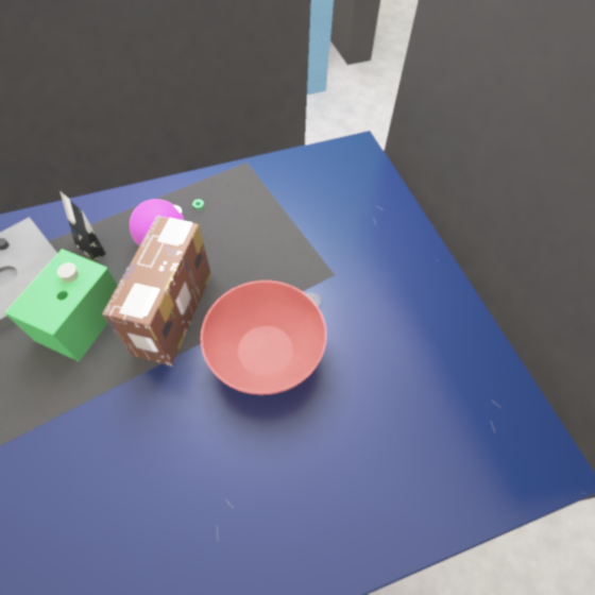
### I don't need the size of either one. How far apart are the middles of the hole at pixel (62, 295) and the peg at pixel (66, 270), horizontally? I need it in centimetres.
2.5

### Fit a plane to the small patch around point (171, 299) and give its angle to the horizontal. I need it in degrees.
90

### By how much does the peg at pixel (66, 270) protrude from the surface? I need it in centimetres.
1.0

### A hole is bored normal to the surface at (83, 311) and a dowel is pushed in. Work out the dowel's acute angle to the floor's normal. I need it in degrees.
90

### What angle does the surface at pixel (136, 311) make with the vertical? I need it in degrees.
90

